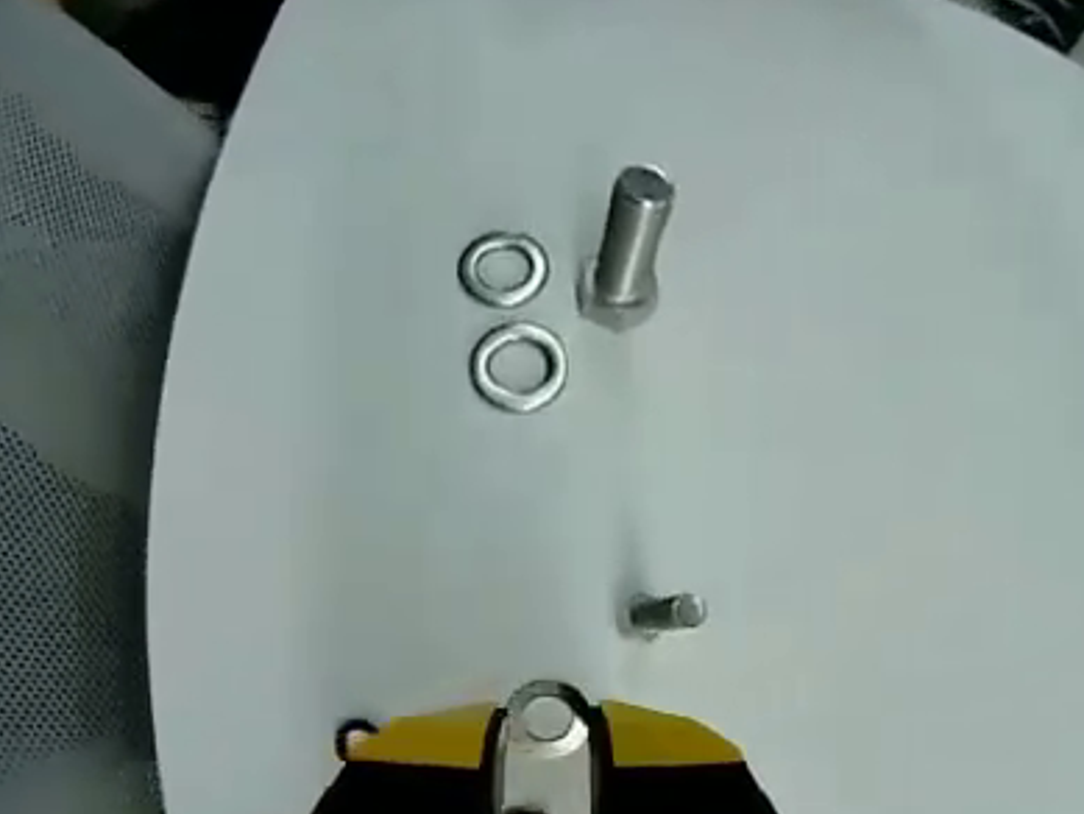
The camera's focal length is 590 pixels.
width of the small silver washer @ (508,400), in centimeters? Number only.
3.5
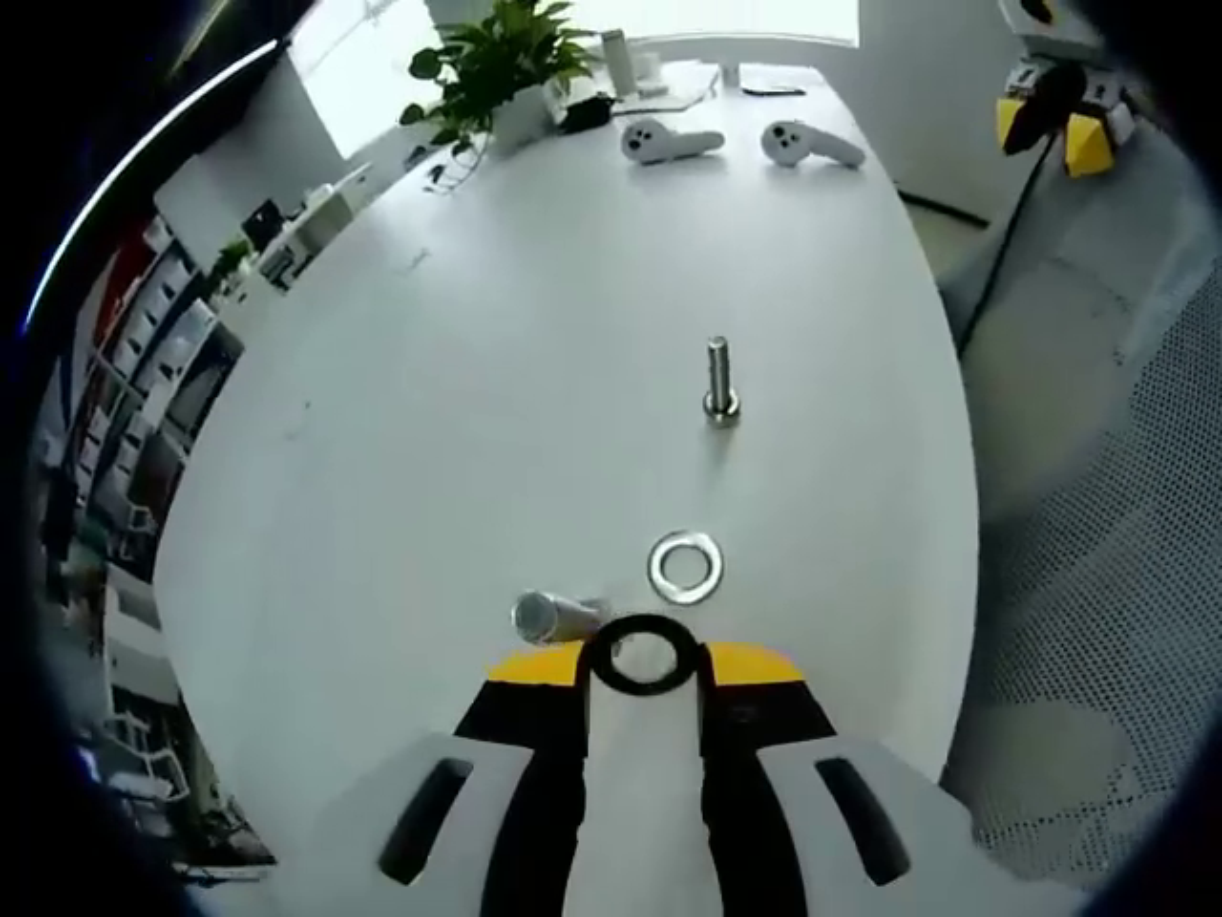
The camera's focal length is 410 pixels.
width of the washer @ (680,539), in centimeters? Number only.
3.7
